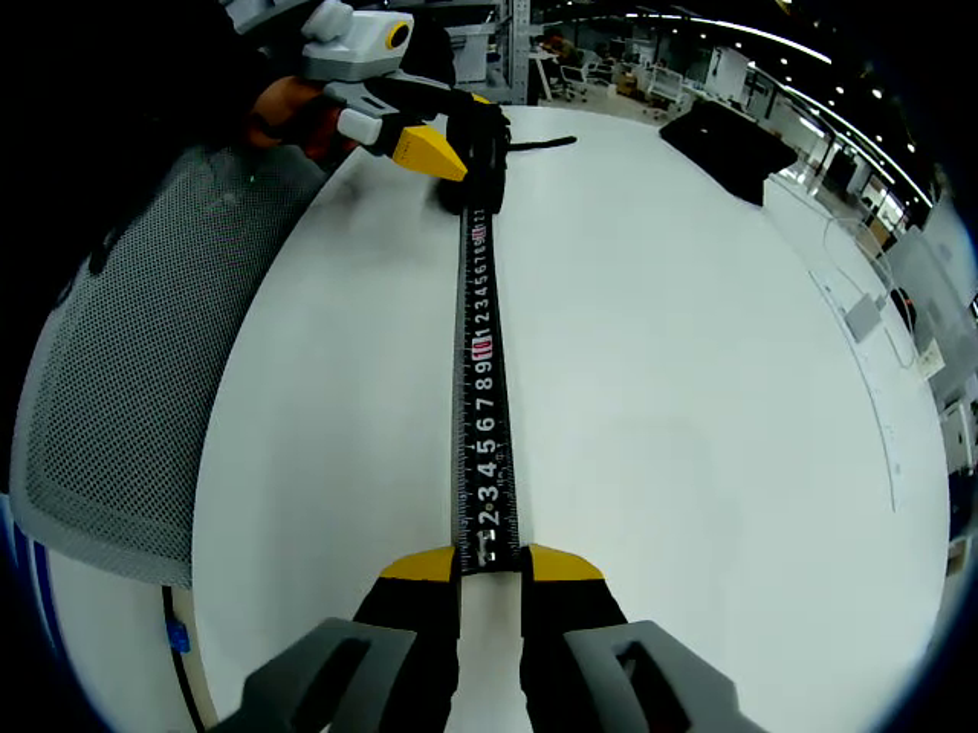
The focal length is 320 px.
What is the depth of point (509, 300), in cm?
18.4
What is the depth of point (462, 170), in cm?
15.5
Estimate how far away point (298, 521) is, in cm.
12.8
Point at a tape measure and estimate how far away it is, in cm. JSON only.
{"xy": [486, 527], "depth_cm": 11.1}
